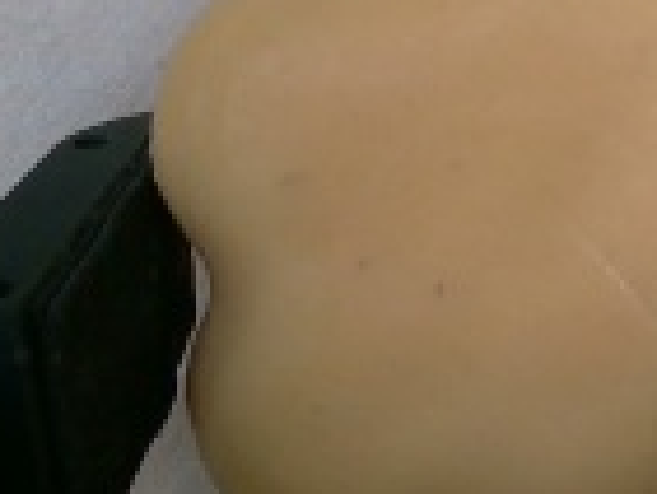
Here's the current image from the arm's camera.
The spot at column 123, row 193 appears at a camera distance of 85 mm.
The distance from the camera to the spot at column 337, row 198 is 74 mm.
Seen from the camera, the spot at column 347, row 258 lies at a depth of 74 mm.
